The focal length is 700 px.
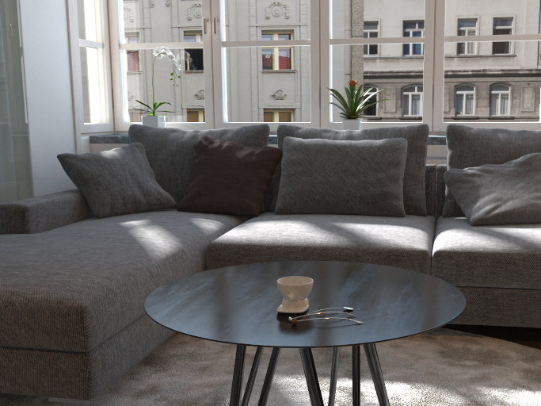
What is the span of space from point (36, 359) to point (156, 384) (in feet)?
1.55

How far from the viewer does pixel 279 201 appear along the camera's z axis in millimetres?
3568

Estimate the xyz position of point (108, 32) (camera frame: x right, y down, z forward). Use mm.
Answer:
(-1037, -1093, 4645)

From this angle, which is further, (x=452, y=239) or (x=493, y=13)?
(x=493, y=13)

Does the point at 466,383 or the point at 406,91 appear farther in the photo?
the point at 406,91

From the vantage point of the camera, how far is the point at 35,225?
322 centimetres

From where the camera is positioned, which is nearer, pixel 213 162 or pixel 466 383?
pixel 466 383

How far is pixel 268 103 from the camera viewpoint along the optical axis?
61.7 meters

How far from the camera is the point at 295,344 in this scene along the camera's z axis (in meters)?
1.47

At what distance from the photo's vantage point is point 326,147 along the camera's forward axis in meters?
3.60

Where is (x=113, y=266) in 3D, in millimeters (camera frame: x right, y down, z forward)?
(-539, 221, 2453)

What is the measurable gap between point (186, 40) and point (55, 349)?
63348 millimetres

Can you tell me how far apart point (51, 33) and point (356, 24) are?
56552 millimetres

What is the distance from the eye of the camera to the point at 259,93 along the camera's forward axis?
61922 mm

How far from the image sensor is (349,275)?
2.08 m

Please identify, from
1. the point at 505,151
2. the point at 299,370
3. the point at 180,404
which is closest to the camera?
the point at 180,404

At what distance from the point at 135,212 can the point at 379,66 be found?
57276 mm

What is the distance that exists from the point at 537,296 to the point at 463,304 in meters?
1.11

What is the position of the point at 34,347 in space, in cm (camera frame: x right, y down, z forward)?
(-71, 43, 214)

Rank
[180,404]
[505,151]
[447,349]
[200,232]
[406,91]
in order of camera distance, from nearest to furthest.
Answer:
[180,404], [447,349], [200,232], [505,151], [406,91]

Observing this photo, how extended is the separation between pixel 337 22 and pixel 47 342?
59.1 metres

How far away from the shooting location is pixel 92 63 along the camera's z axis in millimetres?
37702

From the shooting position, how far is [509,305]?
2.72 metres
